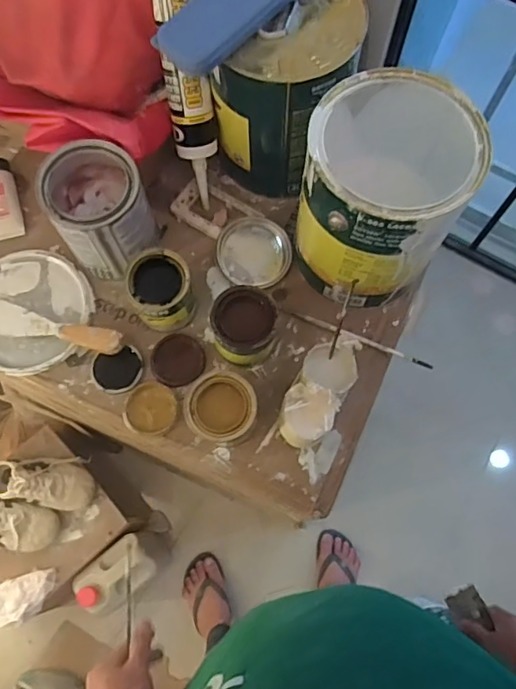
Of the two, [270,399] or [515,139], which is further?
[515,139]

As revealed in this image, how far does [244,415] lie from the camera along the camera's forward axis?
0.539 metres

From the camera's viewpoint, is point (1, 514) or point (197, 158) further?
point (1, 514)

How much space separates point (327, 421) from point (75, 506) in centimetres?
84.1

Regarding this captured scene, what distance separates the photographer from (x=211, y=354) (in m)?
0.634

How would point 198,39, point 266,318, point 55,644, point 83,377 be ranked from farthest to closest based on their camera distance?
1. point 55,644
2. point 83,377
3. point 266,318
4. point 198,39

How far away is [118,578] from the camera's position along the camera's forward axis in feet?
3.746

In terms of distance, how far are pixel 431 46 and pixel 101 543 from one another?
154.6 centimetres

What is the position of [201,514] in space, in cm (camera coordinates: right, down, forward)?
(-16.1, 48.1, 151.1)

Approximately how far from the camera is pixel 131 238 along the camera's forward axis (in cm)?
59.5

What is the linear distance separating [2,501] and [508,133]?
5.004 ft

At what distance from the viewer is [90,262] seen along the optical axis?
0.624m

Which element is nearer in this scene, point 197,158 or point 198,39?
point 198,39

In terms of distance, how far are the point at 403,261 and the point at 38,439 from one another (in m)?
1.040

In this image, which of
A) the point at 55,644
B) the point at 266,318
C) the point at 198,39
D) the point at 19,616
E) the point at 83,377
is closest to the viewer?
the point at 198,39

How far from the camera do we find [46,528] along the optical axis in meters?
1.165

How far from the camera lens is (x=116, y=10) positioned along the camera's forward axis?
532 mm

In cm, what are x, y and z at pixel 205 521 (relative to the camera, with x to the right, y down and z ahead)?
(-14.9, 49.9, 150.7)

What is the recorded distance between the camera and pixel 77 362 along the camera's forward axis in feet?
2.063

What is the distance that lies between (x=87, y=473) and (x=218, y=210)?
779 mm

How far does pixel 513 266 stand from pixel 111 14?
1.424 m

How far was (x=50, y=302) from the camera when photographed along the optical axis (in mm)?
647

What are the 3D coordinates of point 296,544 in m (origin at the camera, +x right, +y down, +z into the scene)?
(0.100, 0.523, 1.399)
